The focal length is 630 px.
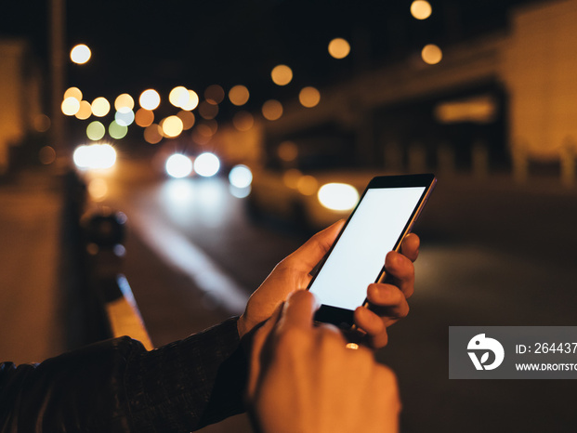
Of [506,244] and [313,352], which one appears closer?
[313,352]

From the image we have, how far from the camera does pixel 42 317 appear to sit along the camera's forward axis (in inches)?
256

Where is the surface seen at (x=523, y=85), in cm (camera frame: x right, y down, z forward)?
(855, -475, 2265)

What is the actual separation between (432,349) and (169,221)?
12629 mm

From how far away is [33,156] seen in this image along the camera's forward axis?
20368 millimetres

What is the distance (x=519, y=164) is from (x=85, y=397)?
24241mm

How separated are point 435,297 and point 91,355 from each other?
5.90 meters

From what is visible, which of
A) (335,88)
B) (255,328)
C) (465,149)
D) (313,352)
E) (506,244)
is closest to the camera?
(313,352)

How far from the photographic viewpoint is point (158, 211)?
779 inches

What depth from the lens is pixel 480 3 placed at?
18.9 feet

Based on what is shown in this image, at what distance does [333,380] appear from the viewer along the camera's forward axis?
0.84 meters

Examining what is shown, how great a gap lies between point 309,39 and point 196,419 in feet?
49.5

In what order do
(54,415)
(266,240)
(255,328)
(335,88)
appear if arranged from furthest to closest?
(335,88)
(266,240)
(255,328)
(54,415)

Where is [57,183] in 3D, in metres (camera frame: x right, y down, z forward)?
(-5.23, -0.75, 14.30)

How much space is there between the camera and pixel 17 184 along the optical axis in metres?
21.8

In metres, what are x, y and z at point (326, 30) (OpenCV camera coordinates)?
(0.57, -2.78, 9.36)

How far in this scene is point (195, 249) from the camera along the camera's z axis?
12.2m

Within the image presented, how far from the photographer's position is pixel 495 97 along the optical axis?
35.8 m

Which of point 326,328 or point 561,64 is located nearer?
point 326,328

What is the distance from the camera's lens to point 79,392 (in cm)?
145

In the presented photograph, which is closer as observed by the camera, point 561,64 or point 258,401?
point 258,401

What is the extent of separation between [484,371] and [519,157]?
20.5 metres

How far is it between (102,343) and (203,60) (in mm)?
42980
